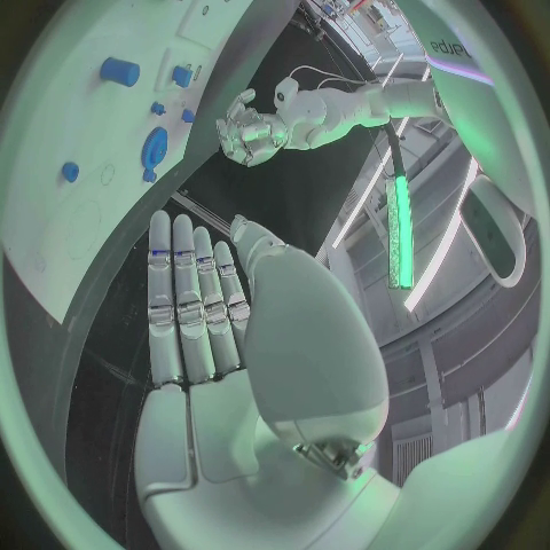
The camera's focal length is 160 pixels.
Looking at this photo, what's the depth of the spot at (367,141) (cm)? 104.4 cm
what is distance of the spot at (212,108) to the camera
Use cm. 32.8 cm
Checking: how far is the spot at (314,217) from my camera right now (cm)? 141.2 cm
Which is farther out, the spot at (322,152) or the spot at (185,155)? The spot at (322,152)
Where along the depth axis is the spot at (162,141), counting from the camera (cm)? 18.1 cm
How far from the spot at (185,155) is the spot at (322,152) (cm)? 113.8 cm
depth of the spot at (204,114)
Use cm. 30.6 cm
